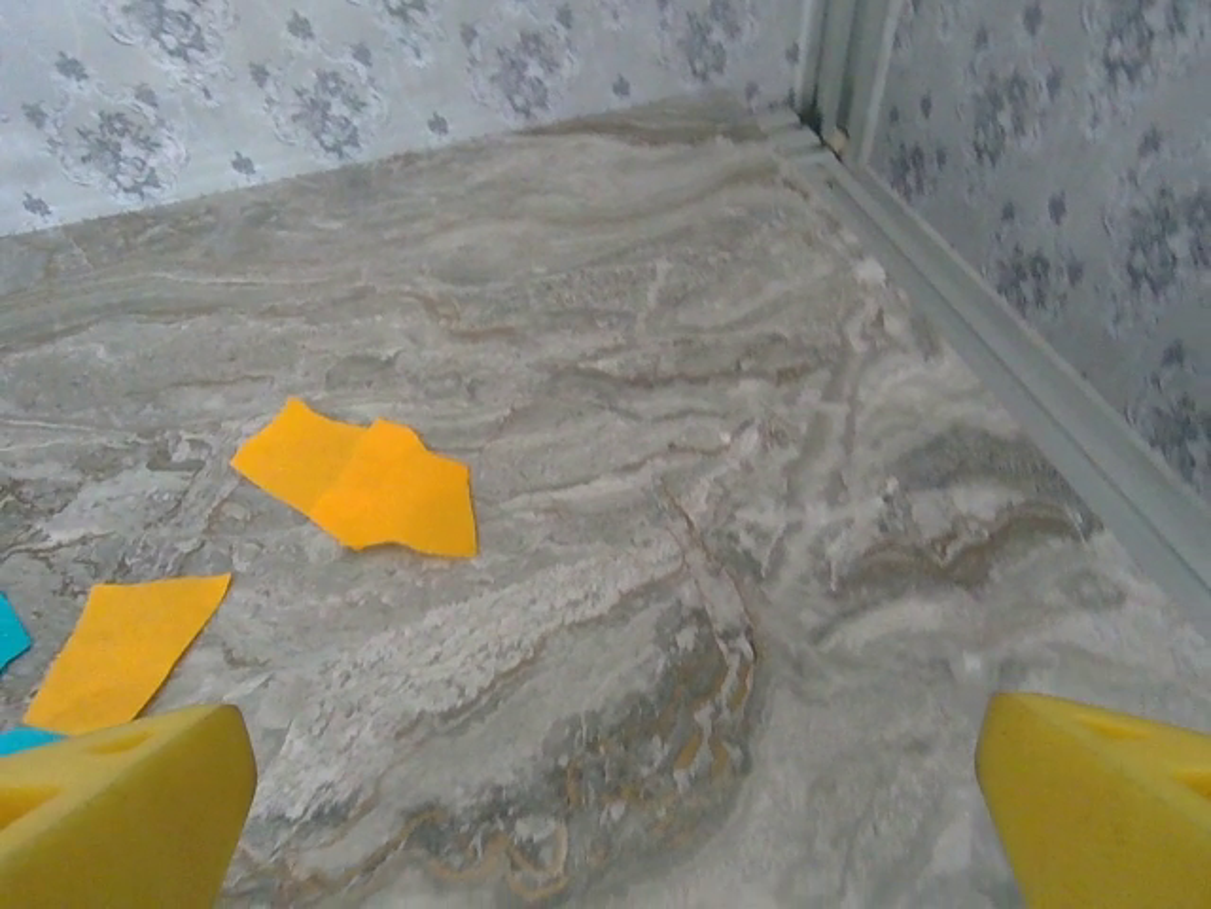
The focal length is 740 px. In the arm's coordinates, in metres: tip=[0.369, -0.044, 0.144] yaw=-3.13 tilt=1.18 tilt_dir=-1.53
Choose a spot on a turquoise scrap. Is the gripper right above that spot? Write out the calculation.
Turquoise scrap: at (14, 639)
Going straight down, the gripper lands: below the image
Offset right in the image ≈ -0.218 m
Offset up in the image ≈ 0.089 m
Image right, in the arm's axes = (cos(yaw), sin(yaw)) = (cos(-3.13), sin(-3.13)) = (-1.000, -0.012)
Image up, in the arm's axes = (-sin(yaw), cos(yaw)) = (0.012, -1.000)
Move = offset right * image right + offset up * image up = -0.218 * (-1.000, -0.012) + 0.089 * (0.012, -1.000) = (0.219, -0.086) m
New position = tip + move = (0.369, -0.044) + (0.219, -0.086) = (0.588, -0.130) m
Distance to move = sqrt(0.219^2 + (-0.086)^2) = 0.235 m
Lined up (within 0.02 m)? 0.235 >= 0.02, so no
